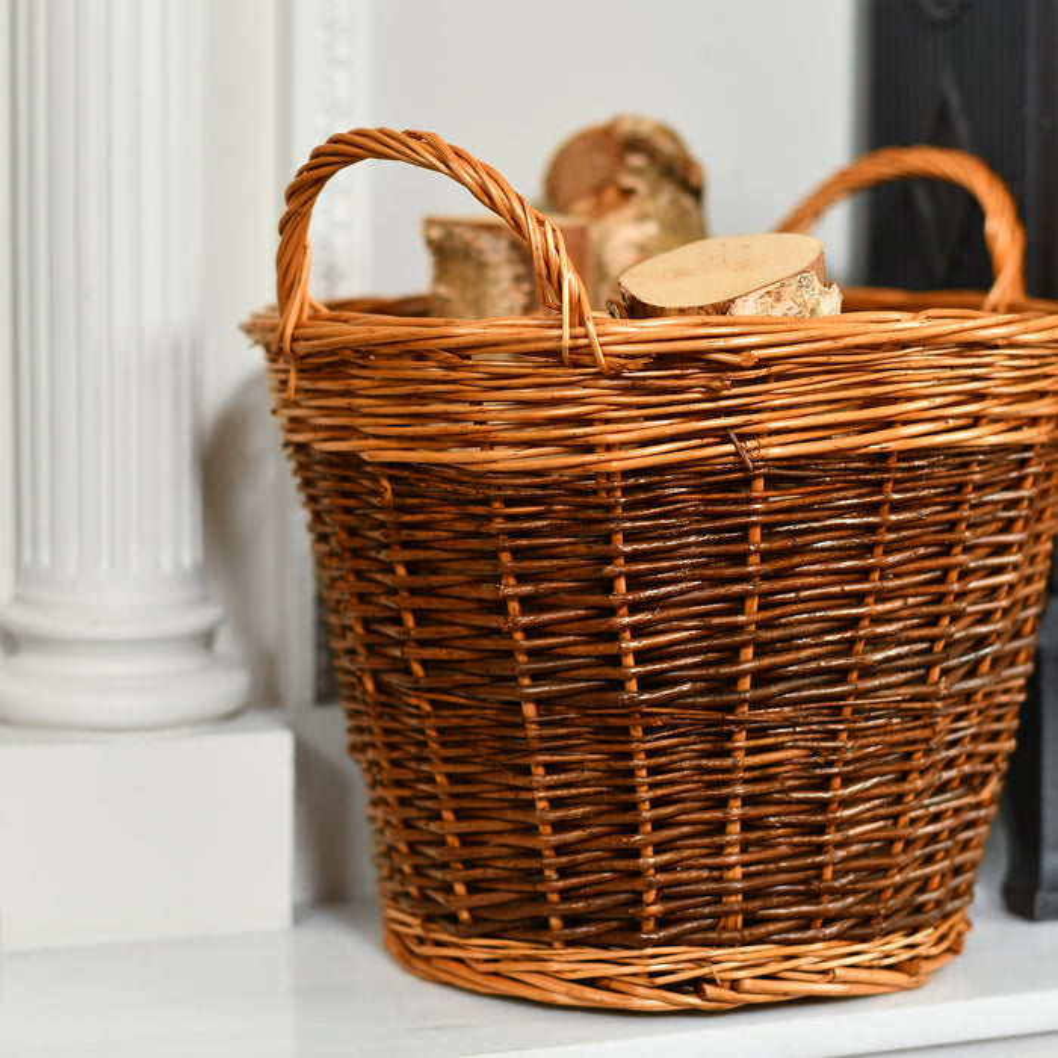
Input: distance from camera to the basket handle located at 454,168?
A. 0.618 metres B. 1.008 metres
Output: B
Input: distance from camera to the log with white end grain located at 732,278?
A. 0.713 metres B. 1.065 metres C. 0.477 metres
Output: B
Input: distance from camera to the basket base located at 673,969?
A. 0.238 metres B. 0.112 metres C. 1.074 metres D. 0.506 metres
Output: C
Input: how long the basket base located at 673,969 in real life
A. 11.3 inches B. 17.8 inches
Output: A
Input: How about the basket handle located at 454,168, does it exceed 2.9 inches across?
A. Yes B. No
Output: A
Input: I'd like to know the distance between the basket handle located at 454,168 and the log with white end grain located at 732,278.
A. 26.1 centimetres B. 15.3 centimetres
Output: B
